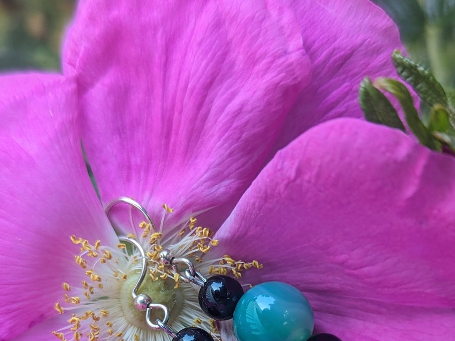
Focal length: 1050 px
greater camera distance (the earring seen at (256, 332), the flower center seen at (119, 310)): The flower center.
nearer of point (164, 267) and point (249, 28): Point (249, 28).
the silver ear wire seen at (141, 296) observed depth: 0.15 m.
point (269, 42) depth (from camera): 0.13 m.
